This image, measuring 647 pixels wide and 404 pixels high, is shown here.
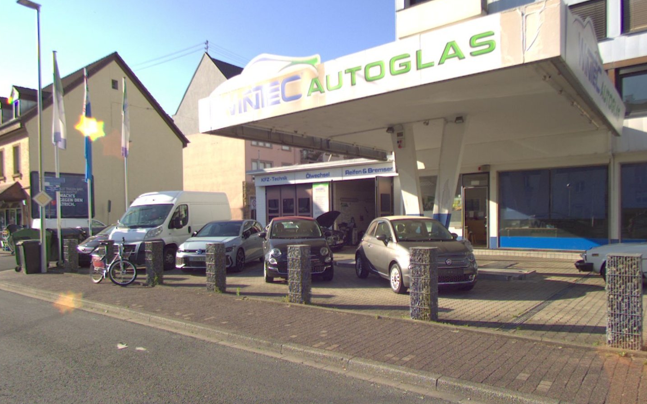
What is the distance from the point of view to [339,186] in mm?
23503

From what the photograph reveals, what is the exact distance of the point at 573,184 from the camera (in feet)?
50.5

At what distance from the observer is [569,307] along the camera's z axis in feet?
23.0

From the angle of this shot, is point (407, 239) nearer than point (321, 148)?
Yes

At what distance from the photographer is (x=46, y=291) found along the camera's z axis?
33.2 feet

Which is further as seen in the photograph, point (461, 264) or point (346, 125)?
point (346, 125)

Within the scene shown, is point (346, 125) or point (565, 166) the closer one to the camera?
point (346, 125)

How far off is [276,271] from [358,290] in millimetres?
1890

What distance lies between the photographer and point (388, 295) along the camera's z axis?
852cm

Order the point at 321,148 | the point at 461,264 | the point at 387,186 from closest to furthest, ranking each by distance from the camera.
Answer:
the point at 461,264 < the point at 321,148 < the point at 387,186

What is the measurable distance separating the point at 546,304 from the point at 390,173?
12.8 metres

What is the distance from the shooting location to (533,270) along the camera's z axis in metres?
12.2

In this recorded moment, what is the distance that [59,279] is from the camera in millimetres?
12525

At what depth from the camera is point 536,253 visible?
15.3 meters

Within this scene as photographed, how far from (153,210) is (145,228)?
1678mm

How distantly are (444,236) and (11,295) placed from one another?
32.9 feet

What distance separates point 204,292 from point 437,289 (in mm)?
4970

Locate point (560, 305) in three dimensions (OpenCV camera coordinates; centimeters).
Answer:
(385, 165, 740)

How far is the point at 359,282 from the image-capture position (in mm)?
10308

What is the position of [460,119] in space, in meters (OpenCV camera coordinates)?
(3.43, -2.00, 11.57)

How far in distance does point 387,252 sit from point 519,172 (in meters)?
9.48

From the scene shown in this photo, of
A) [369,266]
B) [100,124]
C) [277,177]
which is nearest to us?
[369,266]

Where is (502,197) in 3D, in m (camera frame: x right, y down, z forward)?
(6.53, -0.13, 16.69)
